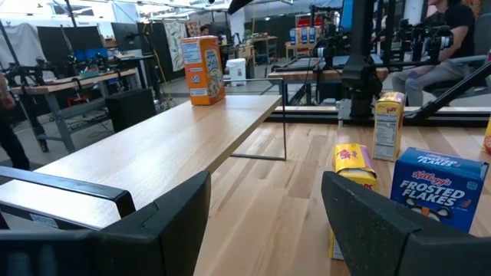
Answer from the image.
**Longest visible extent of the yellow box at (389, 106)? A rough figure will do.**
Approximately 14 cm

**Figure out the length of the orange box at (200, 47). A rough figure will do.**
Approximately 12 cm

